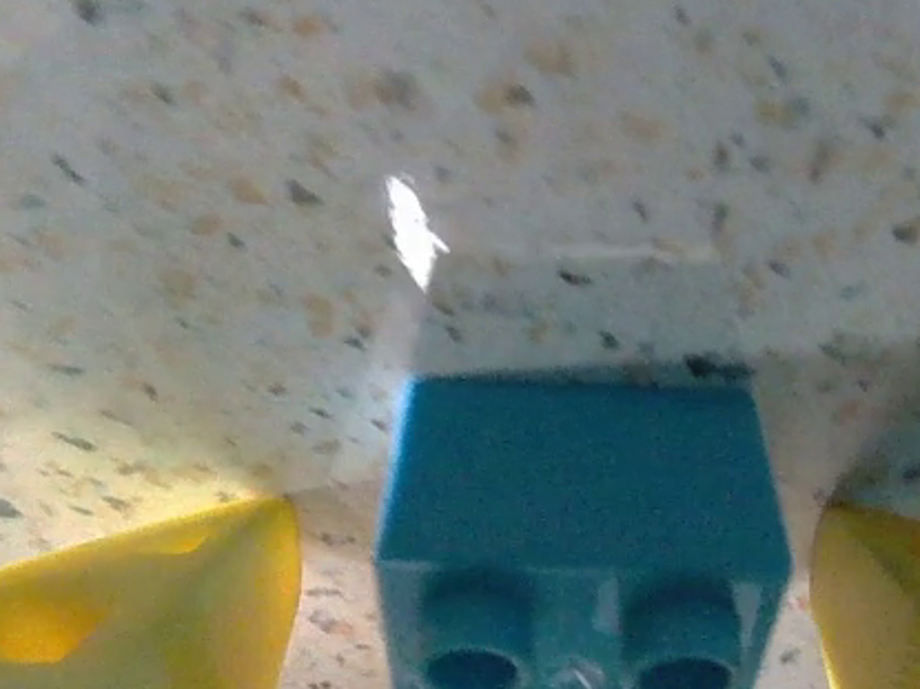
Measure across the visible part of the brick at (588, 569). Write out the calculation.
True span ≈ 3.1 cm
Edges: (375, 569), (790, 569)
Span in the image = 790 - 375 = 415 px
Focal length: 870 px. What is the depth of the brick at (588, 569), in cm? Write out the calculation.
Distance from the camera = focal length × true span / span in the image = 870 × 3.1 / 415 = 6.5 cm
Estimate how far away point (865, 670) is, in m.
0.078
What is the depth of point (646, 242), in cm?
7.0
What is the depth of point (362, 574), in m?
0.097
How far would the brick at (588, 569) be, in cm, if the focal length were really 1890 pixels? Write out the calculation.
Distance from the camera = focal length × true span / span in the image = 1890 × 3.1 / 415 = 14.1 cm
